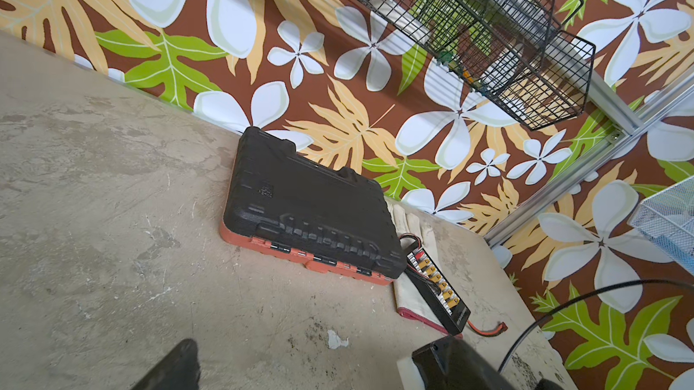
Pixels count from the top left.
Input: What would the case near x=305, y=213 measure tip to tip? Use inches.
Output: About 10.1 in.
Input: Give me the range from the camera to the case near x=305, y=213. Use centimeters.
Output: About 37.7 cm.
